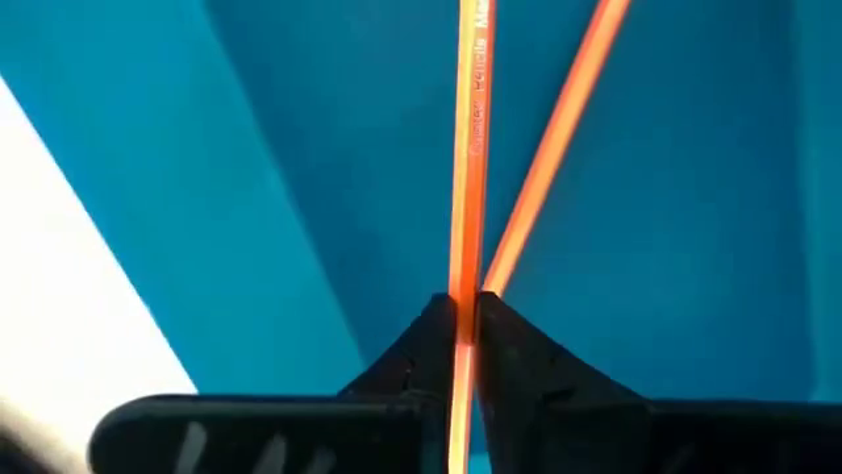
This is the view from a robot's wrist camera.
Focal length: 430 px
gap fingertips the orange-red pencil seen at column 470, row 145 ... 4.3 cm.
